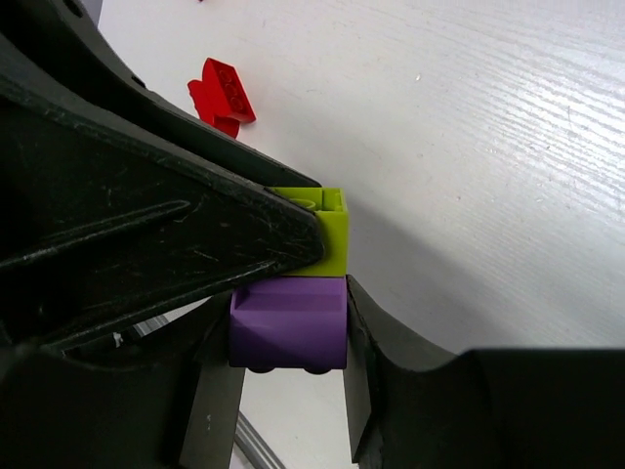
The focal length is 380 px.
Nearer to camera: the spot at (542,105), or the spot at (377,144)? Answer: The spot at (542,105)
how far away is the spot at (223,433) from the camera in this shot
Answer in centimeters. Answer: 9.5cm
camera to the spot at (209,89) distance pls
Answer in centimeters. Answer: 35.2cm
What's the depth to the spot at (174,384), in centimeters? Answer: 6.3cm
